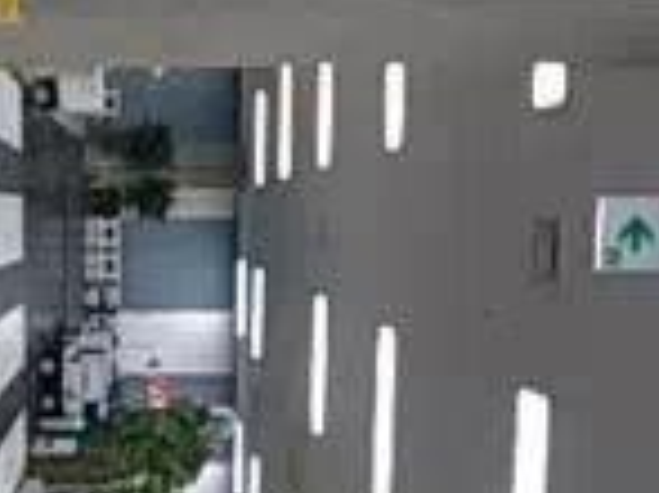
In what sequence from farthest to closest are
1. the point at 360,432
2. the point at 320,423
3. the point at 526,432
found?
the point at 320,423, the point at 360,432, the point at 526,432

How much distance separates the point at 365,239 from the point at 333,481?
2203mm

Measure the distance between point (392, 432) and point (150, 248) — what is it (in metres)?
5.38

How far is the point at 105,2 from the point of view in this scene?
1973 mm

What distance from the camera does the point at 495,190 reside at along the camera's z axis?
483.8 cm

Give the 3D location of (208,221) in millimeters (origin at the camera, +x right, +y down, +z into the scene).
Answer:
(-1403, -283, 11174)

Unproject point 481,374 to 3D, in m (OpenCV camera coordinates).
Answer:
(0.705, 0.626, 4.931)

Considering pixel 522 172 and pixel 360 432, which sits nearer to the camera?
pixel 522 172

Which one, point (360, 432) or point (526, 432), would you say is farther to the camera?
point (360, 432)

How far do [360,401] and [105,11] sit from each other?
222.39 inches

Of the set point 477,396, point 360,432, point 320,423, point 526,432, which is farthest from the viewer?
point 320,423

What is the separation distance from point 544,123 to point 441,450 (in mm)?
2037

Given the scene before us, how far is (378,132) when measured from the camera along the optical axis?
7.03 m

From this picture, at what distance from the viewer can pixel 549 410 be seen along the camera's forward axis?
4.14 m

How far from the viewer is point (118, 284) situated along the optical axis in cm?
1100.9

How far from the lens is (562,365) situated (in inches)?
159.40

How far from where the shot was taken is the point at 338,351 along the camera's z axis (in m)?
8.09

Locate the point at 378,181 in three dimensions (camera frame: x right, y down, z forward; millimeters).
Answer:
(298, -436, 6991)

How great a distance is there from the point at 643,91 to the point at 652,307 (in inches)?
27.92

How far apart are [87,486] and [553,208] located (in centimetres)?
572.3

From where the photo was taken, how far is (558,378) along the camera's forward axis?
4.07 meters

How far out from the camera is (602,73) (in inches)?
150.18
